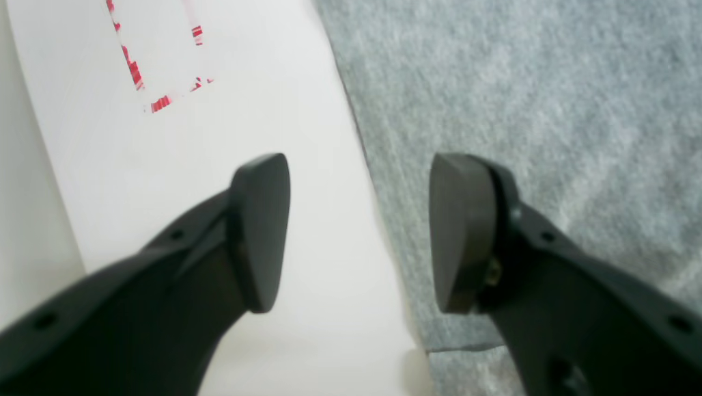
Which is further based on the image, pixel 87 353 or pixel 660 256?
pixel 660 256

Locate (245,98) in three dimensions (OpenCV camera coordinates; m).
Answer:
(-0.077, -0.073, 0.276)

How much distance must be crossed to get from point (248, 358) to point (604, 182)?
0.934ft

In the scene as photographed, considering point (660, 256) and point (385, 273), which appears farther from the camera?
point (385, 273)

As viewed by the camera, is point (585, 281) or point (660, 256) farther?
point (660, 256)

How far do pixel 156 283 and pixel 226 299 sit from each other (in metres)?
0.023

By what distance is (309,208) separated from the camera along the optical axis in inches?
10.32

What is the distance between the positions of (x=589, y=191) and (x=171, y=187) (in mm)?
307

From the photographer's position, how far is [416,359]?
239 mm

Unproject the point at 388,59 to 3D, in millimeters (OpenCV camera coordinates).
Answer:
(23, -84, 224)

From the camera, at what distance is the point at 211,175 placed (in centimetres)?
29.9

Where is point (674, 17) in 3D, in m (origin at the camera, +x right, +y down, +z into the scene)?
(0.149, -0.083, 0.162)

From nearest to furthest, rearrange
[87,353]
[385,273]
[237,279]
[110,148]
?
1. [87,353]
2. [237,279]
3. [385,273]
4. [110,148]

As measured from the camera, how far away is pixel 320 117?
0.819ft

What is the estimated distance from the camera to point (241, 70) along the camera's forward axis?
0.274 m

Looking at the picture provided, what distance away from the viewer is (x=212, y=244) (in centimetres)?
8.3

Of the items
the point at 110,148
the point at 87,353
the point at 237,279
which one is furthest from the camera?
the point at 110,148

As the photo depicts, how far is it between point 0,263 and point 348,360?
14.90 inches

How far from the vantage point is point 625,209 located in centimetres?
17.7

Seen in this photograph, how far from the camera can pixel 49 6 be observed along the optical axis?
1.212ft

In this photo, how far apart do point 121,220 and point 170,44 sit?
0.549ft

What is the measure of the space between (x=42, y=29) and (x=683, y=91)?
520mm

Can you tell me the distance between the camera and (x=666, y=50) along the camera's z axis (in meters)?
0.164
